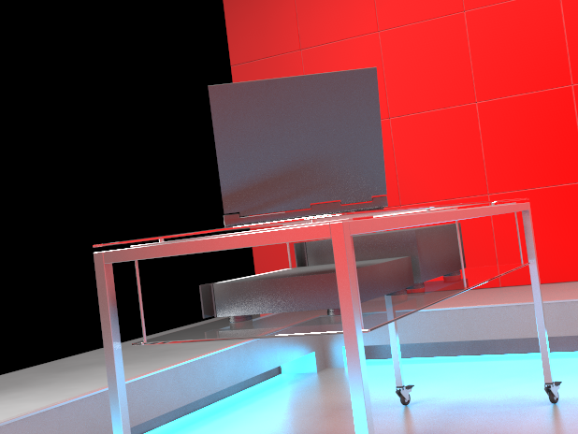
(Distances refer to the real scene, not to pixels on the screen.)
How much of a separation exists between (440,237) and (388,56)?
249 cm

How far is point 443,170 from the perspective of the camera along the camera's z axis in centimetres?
455

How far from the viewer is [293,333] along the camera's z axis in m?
1.55

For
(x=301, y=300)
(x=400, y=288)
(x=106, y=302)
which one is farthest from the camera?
(x=400, y=288)

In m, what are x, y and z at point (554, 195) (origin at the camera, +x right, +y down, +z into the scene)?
(1.37, -0.11, 4.28)

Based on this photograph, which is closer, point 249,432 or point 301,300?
point 301,300

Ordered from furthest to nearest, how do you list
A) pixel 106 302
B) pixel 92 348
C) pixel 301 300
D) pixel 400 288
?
pixel 92 348 > pixel 400 288 > pixel 301 300 > pixel 106 302

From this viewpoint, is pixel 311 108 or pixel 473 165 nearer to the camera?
pixel 311 108

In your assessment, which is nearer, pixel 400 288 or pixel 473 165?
pixel 400 288

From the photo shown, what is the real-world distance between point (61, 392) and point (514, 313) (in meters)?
1.95

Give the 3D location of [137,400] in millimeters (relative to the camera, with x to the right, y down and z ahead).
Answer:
(-502, 611, 2774)

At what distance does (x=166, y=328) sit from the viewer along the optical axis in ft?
14.0

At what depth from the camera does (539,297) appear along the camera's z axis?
9.04 ft

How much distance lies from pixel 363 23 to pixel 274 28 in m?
0.58

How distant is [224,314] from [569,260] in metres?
2.85

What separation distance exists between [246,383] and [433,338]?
87 cm

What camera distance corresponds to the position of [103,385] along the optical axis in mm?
2704

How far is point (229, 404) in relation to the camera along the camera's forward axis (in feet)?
11.3

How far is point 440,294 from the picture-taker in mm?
1982

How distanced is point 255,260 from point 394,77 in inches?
55.2

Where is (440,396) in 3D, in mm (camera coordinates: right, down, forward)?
(567, 667, 3106)

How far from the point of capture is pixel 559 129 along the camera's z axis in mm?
4259

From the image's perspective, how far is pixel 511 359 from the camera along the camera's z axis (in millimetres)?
3675
